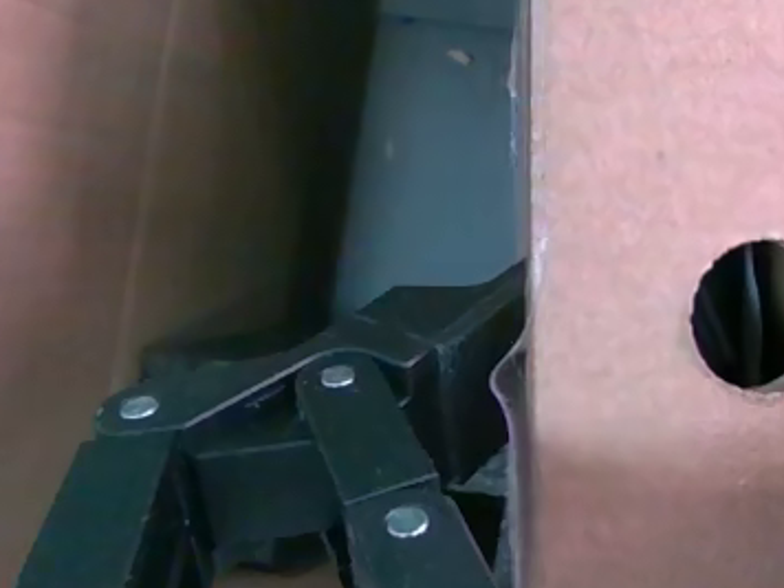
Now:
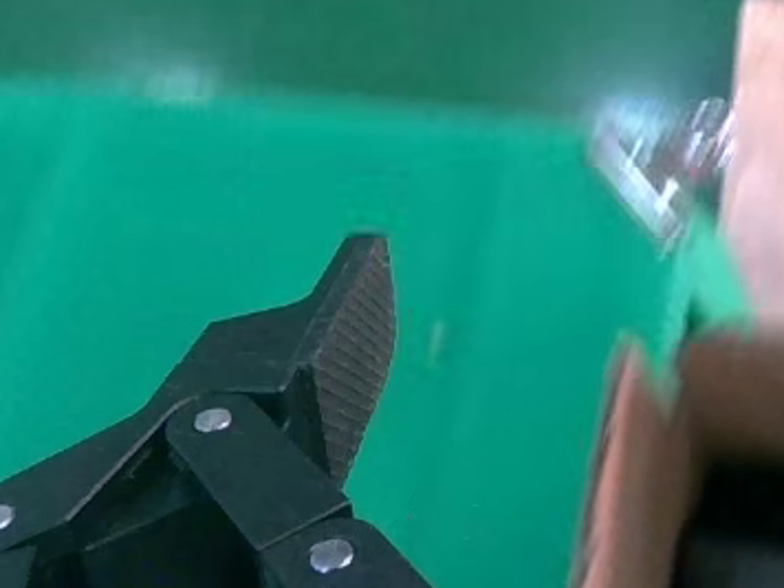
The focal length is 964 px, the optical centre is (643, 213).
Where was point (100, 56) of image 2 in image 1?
out of view
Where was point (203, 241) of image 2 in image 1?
out of view
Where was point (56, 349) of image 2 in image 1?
out of view
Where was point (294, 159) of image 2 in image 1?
out of view
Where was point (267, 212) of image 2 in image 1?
out of view
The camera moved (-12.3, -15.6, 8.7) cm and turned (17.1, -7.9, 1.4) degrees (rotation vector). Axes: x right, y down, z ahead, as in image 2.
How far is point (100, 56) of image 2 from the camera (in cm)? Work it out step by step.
Match in image 1: out of view, so can't triangulate
Depth by eye: about 62.4 cm
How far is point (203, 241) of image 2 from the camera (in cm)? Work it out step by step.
Match in image 1: out of view, so can't triangulate
Depth by eye: about 54.5 cm
